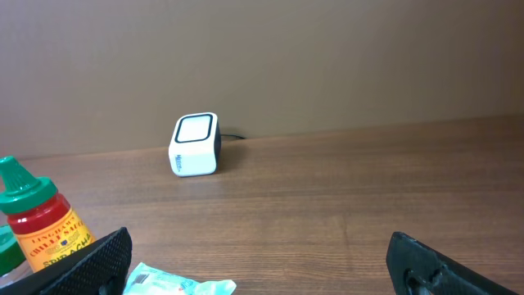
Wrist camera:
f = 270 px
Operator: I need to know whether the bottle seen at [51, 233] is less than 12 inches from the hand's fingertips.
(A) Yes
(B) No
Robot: (A)
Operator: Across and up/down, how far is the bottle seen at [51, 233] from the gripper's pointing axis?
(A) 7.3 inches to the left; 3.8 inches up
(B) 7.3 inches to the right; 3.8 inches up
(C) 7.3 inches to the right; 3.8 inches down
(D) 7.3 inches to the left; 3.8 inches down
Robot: (D)
